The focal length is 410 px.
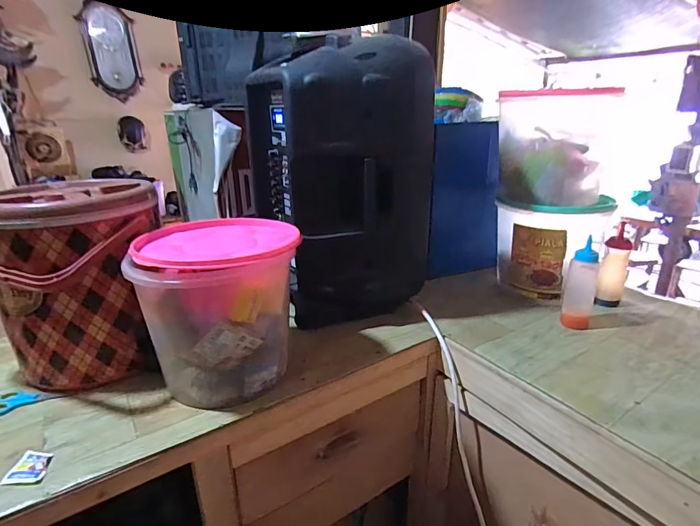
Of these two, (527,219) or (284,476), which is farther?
(527,219)

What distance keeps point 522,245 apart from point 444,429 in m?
0.443

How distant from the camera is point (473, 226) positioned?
3.473 ft

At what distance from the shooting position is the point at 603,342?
31.33 inches

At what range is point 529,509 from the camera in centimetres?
73.7

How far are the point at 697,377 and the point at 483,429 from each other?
1.182ft

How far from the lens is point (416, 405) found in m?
0.864

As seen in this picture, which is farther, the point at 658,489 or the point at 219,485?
the point at 219,485

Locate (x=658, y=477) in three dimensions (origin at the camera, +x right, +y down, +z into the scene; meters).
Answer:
(0.398, 0.276, 0.523)

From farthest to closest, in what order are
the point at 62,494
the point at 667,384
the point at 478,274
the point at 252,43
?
the point at 252,43 → the point at 478,274 → the point at 667,384 → the point at 62,494

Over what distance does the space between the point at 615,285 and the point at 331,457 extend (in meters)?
0.715

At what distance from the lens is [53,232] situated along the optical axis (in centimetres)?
59.5

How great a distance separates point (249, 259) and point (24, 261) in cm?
34.7

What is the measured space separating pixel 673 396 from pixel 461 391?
32.9 centimetres

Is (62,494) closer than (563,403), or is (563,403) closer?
(62,494)

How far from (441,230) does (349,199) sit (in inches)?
16.12

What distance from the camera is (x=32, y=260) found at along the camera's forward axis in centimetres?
60.4

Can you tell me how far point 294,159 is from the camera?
719mm

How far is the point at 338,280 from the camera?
0.813 meters

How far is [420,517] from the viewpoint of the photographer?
3.115 feet

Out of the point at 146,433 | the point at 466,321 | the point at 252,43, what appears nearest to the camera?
the point at 146,433

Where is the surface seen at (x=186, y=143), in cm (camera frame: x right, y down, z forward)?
(-55.7, -40.6, 138.2)

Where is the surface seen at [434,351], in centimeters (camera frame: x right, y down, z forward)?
(17.3, 17.9, 82.5)
